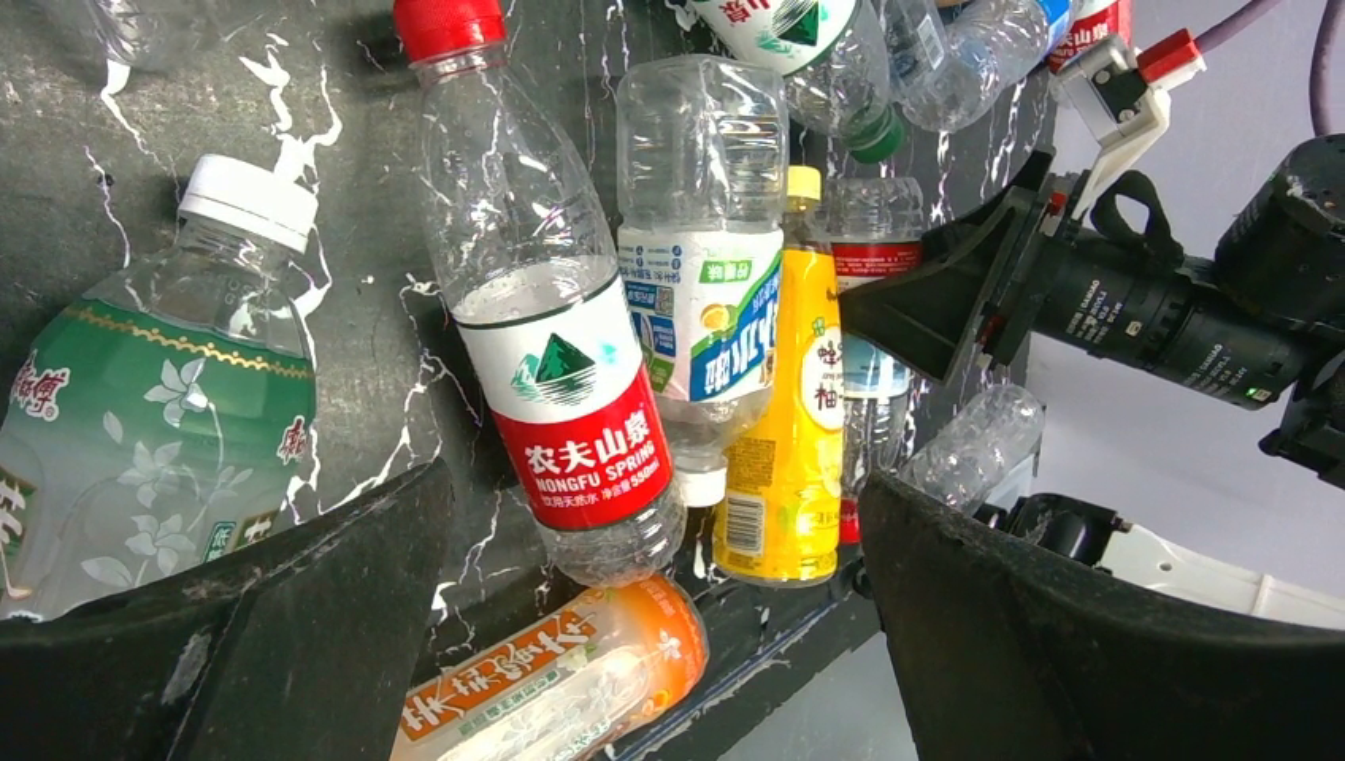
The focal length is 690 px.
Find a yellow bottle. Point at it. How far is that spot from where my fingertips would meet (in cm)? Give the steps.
Where the fingertips would meet: pixel (650, 474), depth ≈ 14.9 cm
Yellow bottle: pixel (777, 522), depth ≈ 34.5 cm
Ahead = object depth - fingertip depth = 34.5 - 14.9 = 19.6 cm
Right of the fingertips ≈ 6.1 cm
Down from the fingertips ≈ 4.9 cm
Total distance = sqrt(ahead^2 + right^2 + down^2) = sqrt(19.6^2 + 6.1^2 + 4.9^2) = 21.1 cm
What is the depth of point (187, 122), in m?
0.197
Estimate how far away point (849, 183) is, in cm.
37.4
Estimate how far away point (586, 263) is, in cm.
23.0
